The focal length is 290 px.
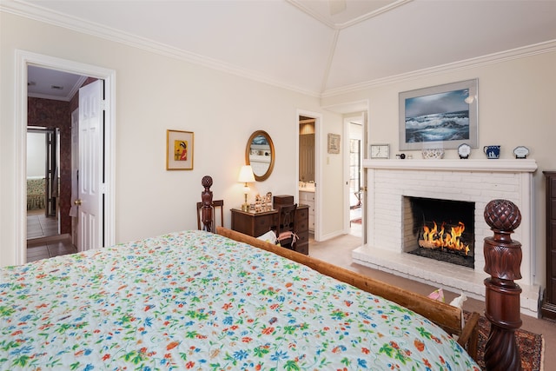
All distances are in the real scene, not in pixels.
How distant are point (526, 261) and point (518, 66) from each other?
83.6 inches

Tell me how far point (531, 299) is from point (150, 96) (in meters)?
4.35

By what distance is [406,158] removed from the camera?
13.1 ft

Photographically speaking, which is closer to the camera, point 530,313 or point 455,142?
point 530,313

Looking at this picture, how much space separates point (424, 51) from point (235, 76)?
2.39 m

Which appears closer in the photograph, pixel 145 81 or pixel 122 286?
pixel 122 286

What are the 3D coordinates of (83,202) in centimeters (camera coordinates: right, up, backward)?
(-230, -21, -340)

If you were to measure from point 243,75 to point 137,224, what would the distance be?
233 cm

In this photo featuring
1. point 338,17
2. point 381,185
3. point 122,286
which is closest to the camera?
point 122,286

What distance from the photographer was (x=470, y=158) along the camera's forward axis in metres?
3.50

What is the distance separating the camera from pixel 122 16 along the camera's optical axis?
269 centimetres

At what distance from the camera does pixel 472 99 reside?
3469 millimetres

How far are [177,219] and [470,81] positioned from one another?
12.7 feet

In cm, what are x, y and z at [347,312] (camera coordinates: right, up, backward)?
(27, -48, -110)

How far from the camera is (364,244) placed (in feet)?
15.1

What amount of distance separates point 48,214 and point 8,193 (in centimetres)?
561

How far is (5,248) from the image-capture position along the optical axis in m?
2.35

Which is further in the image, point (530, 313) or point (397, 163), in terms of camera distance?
point (397, 163)

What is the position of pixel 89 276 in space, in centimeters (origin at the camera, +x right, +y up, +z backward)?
(-96, -46, -146)

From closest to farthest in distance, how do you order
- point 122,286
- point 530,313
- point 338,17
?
point 122,286 < point 530,313 < point 338,17

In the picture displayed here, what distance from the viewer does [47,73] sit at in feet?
12.5

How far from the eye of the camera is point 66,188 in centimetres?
522

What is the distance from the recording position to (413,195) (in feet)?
12.8
